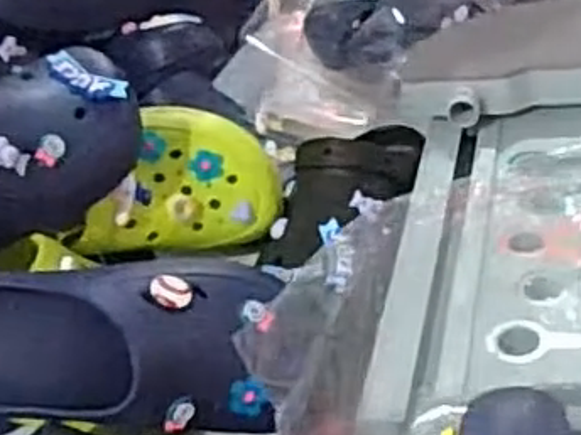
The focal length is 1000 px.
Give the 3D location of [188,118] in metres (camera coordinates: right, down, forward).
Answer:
(-0.080, -0.080, 0.825)

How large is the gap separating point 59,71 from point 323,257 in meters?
0.237

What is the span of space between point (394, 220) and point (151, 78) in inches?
13.88

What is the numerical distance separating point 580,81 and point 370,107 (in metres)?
0.243

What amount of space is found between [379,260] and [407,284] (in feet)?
0.129

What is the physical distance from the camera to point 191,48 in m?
1.030

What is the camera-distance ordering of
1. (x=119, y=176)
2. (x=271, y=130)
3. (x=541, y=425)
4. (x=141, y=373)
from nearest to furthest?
(x=541, y=425), (x=141, y=373), (x=119, y=176), (x=271, y=130)

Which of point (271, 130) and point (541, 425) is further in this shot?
point (271, 130)

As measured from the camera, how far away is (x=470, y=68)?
3.416 ft

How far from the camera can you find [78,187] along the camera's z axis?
73.9cm

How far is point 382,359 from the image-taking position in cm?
64.2

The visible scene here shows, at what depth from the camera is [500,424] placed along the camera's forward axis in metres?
0.489

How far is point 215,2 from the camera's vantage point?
41.12 inches

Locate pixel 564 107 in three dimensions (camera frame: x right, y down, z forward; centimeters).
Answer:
(23.8, -9.6, 84.1)

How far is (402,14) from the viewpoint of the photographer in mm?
1051

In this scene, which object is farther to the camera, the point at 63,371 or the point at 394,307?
the point at 394,307

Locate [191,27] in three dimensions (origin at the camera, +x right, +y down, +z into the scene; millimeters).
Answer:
(-97, -193, 1030)

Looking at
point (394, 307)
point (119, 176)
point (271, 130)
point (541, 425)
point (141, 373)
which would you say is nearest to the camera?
point (541, 425)

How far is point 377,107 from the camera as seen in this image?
1.017 m

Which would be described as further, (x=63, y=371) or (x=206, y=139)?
(x=206, y=139)

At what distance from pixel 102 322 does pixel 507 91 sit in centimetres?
41.5

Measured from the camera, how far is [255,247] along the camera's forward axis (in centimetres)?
83.4

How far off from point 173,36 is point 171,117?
224 mm
